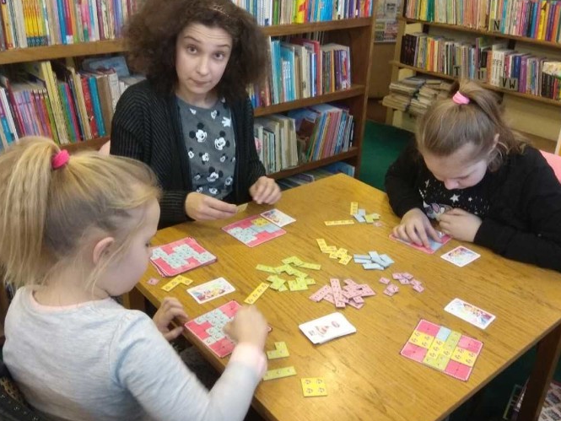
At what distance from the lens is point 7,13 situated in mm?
2025

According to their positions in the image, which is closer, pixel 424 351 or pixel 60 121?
pixel 424 351

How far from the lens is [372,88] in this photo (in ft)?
18.8

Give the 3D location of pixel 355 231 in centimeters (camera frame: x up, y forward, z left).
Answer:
(-6, 165, -23)

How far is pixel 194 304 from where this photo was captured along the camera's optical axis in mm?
1298

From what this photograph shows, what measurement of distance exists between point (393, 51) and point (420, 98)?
1108mm

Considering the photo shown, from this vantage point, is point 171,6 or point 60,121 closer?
point 171,6

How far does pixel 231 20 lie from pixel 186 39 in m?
0.17

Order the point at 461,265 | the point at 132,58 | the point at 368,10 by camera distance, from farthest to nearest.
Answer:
1. the point at 368,10
2. the point at 132,58
3. the point at 461,265

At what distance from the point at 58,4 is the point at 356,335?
1.79m

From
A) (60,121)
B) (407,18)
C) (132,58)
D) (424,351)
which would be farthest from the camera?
(407,18)

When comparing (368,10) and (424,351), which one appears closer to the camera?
(424,351)

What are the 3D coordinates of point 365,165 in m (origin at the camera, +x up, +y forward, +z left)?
(0.37, 4.46, -0.71)

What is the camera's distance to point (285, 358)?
114 centimetres

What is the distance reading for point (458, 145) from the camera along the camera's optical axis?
1488 millimetres

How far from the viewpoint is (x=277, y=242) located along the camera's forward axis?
1572 millimetres

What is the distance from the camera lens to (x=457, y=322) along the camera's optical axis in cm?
127

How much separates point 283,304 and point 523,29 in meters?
3.63

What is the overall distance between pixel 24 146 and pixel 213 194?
109cm

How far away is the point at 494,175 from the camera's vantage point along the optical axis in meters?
1.63

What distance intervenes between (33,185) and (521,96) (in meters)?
4.12

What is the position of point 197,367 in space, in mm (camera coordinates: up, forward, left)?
(-420, 1459, 221)

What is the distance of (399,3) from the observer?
5537 mm
